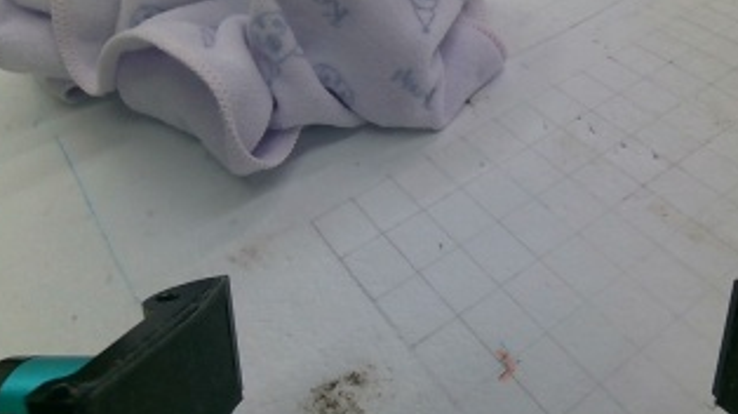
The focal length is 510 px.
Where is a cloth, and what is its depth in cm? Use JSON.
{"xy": [247, 64], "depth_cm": 20.4}
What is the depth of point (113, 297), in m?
0.189
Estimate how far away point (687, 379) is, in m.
0.160
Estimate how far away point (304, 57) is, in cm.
21.4
